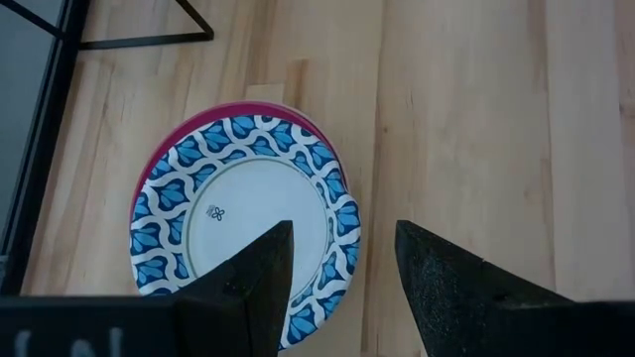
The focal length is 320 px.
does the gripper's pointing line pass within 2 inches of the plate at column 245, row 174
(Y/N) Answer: N
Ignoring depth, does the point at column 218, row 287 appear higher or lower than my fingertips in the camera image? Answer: lower
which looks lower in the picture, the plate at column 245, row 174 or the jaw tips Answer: the jaw tips
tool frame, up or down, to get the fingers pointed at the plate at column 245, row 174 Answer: down
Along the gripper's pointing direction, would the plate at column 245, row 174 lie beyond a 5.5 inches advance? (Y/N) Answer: Y
